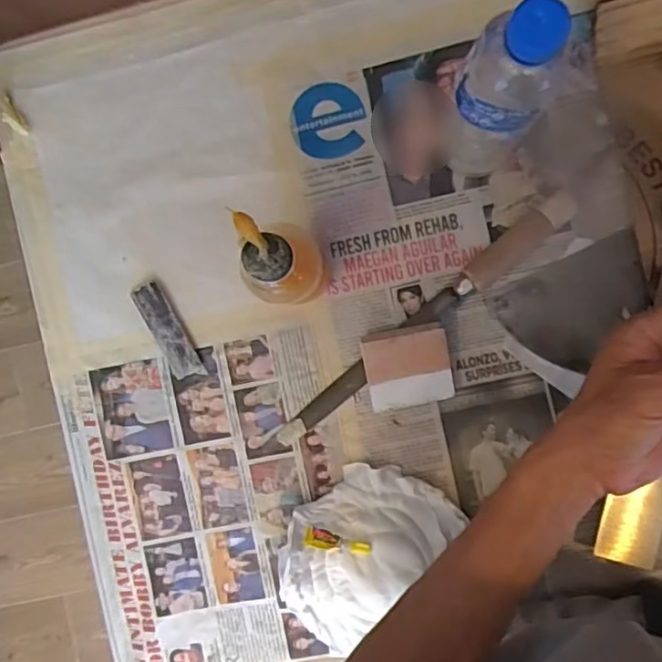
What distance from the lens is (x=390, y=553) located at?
19.54 inches

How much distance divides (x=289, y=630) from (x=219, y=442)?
181mm

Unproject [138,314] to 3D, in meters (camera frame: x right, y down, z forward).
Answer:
(-0.176, -0.015, 0.531)

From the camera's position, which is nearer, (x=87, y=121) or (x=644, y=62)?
(x=644, y=62)

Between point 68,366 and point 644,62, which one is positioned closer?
point 644,62

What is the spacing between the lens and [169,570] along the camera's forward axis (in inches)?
21.03

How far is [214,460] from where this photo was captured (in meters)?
0.529

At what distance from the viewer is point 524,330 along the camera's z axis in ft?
1.656

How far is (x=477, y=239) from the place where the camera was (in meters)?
0.507

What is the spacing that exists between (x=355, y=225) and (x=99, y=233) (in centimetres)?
23.6

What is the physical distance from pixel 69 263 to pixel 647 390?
48.4 cm

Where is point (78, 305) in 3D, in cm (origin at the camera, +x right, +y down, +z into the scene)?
(-23.6, -2.4, 54.3)

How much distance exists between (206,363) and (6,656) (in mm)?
1338

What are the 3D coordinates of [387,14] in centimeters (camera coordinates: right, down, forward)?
(5.1, -28.1, 51.5)

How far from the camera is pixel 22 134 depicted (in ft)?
1.797

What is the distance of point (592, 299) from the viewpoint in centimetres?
50.8

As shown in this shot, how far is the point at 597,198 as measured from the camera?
0.495 m

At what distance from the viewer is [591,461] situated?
1.044ft

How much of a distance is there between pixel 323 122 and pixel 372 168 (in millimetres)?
61

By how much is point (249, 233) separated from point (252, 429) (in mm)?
227
